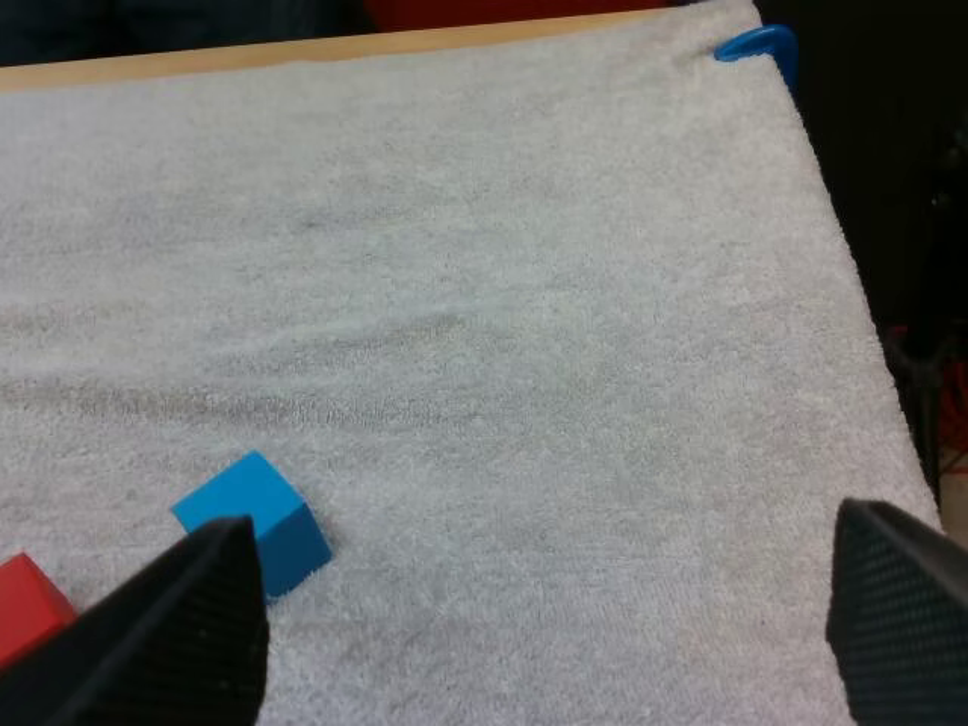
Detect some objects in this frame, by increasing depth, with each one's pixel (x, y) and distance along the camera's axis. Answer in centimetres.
red cube: [32, 608], 32.6 cm
blue cube: [291, 543], 35.0 cm
gray towel: [566, 354], 43.3 cm
blue plastic clamp: [779, 41], 60.1 cm

